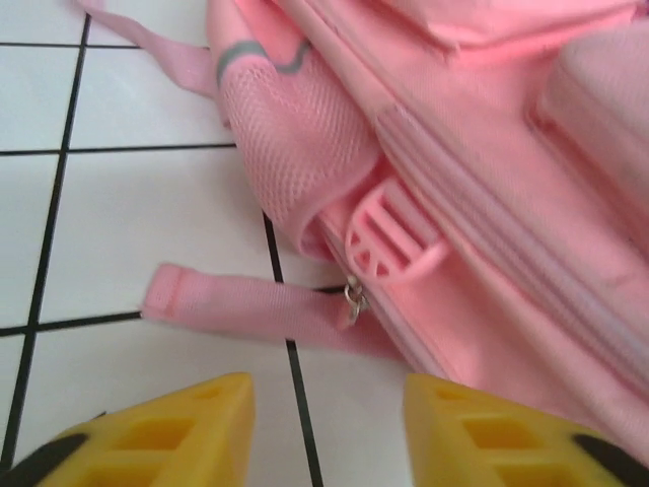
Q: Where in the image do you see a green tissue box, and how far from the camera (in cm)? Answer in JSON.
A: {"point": null, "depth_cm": null}
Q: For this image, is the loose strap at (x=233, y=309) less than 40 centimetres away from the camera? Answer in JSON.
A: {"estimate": true}
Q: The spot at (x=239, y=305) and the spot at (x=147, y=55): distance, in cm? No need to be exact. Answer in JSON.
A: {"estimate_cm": 20}
